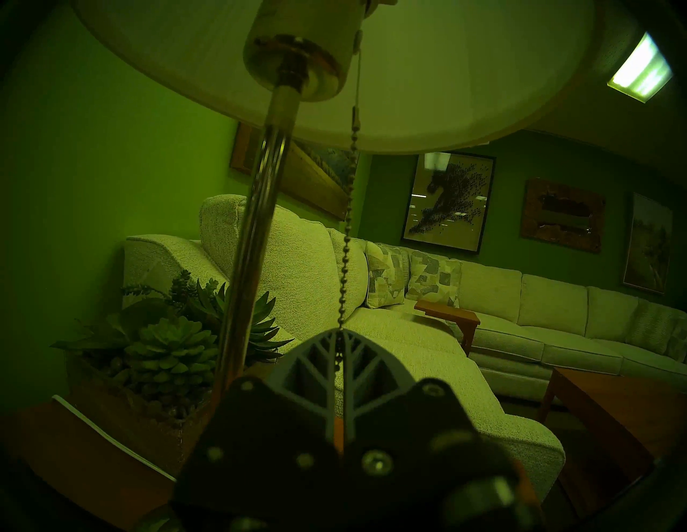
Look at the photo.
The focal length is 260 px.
Prompt: What's the camera's distance to pixel (429, 164)?
1) 4.1 feet
2) 2.0 feet
3) 8.6 feet
Response: 3

Prompt: Estimate, in the real 3D scene, the distance from pixel (429, 164) to pixel (503, 199).
1) 4.9 feet
2) 2.7 feet
Response: 2

Prompt: Which is nearer to us in this shot, pixel (486, 200) or pixel (449, 135)?
1) pixel (449, 135)
2) pixel (486, 200)
Response: 1

